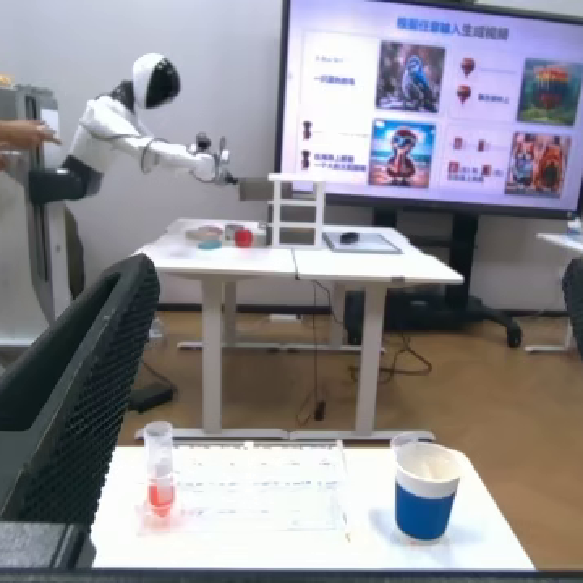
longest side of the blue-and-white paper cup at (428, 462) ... 105 mm.
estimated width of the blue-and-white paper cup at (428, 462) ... 65 mm.
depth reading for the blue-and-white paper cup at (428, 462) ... 599 mm.
